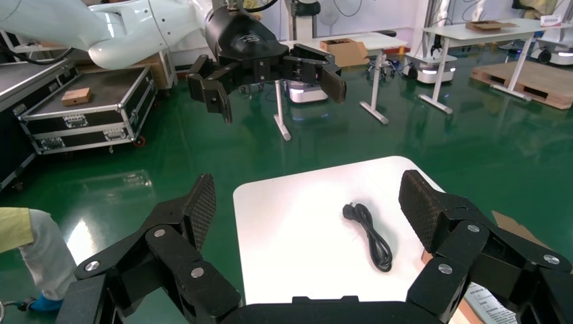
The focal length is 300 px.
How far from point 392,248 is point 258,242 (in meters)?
0.332

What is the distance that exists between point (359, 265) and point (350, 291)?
7.2 centimetres

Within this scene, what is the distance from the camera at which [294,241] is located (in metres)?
0.746

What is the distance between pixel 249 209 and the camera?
0.855m

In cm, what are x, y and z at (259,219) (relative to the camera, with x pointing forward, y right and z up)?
(82.1, -8.2, -15.0)

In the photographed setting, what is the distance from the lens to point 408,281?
2.088ft

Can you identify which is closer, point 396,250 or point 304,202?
point 396,250

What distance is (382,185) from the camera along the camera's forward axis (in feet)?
3.046

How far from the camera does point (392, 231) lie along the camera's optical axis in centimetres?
76.3

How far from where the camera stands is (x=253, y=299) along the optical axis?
616mm

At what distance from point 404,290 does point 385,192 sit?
0.335m

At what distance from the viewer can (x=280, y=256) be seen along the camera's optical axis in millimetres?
709

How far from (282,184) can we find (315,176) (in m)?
0.117

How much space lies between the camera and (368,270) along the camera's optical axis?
2.180 ft

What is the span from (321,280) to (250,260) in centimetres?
17.3

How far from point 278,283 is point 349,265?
16.8 cm

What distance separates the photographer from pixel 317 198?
88.5cm

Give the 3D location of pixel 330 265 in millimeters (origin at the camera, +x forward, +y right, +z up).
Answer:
(681, 98, -232)

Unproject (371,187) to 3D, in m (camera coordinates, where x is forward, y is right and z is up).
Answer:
(0.922, 0.259, -0.069)
